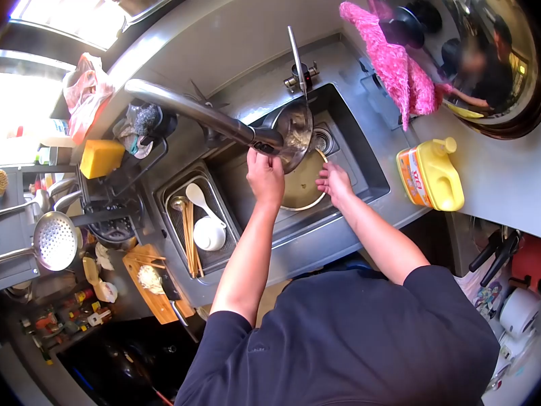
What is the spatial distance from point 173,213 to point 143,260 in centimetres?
25.1

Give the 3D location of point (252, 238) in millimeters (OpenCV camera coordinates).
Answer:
(-38, 71, 418)

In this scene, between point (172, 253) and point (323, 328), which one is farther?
point (172, 253)

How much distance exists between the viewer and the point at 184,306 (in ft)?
2.172

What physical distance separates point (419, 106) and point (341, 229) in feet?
1.279

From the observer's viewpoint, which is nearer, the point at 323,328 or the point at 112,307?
the point at 323,328

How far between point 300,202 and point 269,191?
1.954 ft

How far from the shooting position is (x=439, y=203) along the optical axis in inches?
12.51

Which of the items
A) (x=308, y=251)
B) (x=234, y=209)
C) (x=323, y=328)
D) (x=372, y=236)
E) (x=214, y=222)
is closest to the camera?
(x=323, y=328)

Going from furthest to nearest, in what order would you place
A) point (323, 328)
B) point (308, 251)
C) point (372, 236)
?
1. point (308, 251)
2. point (372, 236)
3. point (323, 328)

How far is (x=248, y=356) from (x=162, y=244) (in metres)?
0.595

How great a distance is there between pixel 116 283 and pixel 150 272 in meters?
0.383

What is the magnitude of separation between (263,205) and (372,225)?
0.806 feet

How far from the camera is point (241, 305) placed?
344 mm

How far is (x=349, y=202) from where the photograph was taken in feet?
1.498

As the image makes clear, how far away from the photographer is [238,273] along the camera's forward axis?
0.378 meters

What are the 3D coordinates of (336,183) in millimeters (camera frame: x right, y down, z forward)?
(161, -48, 486)

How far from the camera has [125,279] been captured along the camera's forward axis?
2.643 feet

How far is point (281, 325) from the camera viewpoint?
270 mm

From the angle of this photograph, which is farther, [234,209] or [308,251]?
[234,209]

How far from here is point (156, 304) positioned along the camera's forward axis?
2.321ft

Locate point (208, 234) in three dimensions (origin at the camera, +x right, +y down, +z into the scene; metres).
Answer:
(-0.200, 0.100, 0.648)

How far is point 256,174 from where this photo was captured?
44.0 centimetres
